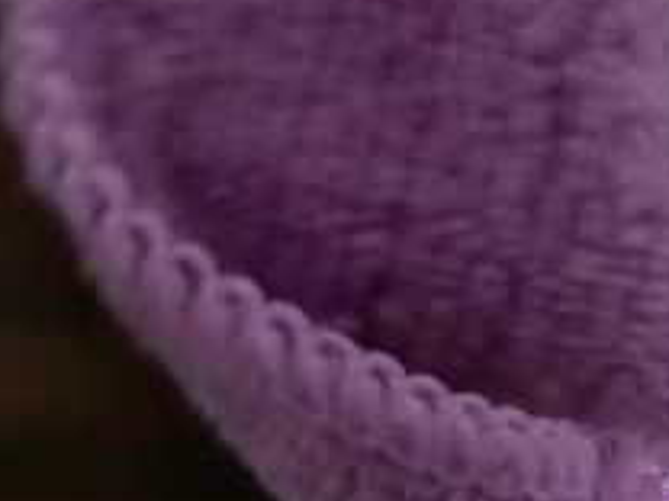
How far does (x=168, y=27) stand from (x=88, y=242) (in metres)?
0.014

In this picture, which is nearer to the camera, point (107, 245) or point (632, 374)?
point (107, 245)

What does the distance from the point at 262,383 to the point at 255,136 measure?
0.016 meters

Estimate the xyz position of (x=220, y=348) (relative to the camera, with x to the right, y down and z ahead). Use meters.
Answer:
(-0.007, 0.006, 0.069)

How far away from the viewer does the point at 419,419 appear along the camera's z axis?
73 mm

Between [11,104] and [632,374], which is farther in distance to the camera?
[632,374]

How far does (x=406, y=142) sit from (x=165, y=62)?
17mm

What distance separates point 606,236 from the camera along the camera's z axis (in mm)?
84

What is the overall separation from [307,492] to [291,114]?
2.6 cm

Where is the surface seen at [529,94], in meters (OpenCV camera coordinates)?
(0.015, -0.012, 0.079)

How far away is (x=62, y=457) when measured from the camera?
70 mm

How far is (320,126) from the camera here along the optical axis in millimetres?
74

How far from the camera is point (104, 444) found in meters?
0.071

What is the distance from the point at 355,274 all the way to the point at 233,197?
0.011 metres

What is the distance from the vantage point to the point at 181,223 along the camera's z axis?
2.77 inches

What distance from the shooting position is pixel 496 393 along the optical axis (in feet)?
0.276

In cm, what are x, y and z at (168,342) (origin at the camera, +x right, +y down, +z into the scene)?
(-1.0, 0.6, 7.0)

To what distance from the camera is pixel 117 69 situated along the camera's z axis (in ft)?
0.222

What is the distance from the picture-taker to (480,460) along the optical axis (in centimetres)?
7.4
